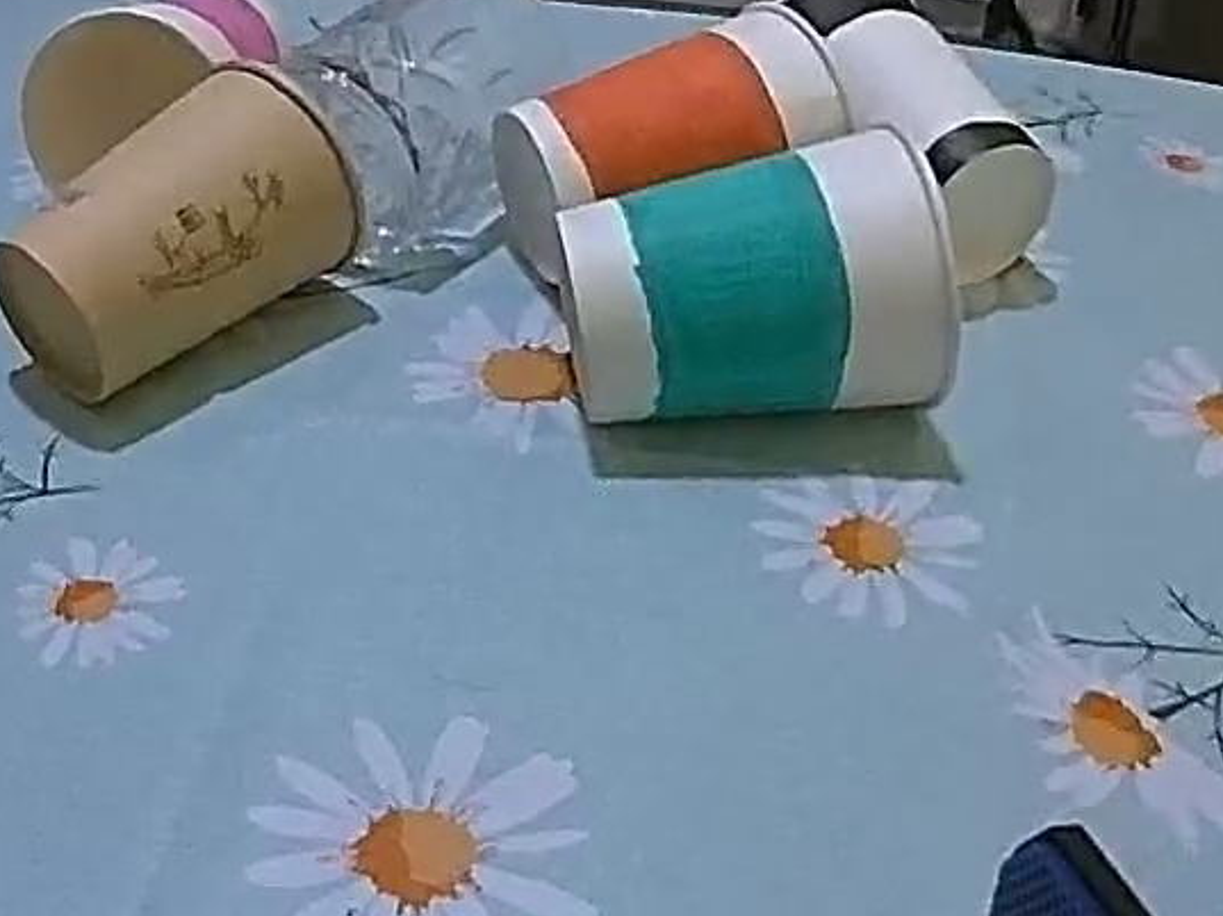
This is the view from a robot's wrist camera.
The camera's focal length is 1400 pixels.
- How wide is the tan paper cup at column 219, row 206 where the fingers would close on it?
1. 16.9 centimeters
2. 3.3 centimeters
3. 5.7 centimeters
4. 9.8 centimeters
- 3
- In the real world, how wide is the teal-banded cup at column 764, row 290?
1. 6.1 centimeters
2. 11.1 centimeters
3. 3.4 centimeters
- 1
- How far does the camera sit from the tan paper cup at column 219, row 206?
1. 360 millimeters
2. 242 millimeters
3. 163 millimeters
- 1
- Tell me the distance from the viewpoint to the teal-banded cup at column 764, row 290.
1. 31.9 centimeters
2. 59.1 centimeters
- 1
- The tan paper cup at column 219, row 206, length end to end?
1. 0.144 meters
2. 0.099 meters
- 2
